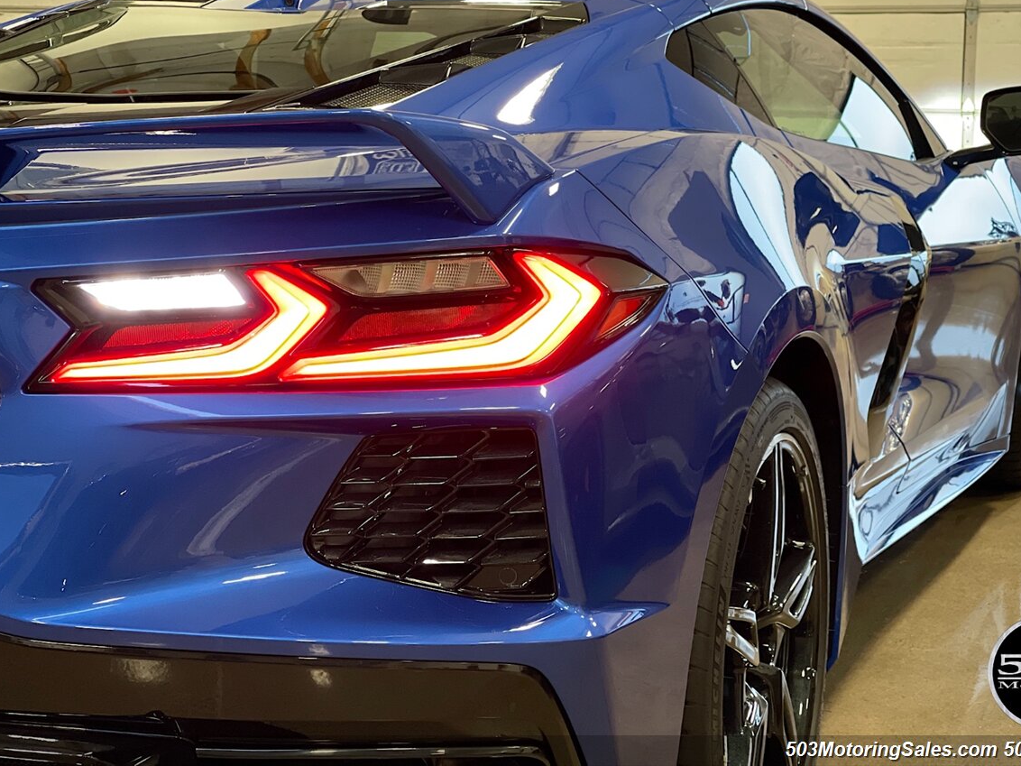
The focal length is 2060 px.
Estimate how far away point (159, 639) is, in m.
2.037
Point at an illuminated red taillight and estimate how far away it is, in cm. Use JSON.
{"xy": [341, 320], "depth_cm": 208.1}
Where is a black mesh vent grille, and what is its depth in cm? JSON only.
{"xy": [441, 513], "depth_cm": 208.3}
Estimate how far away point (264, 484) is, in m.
2.050
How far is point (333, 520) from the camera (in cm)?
206.6
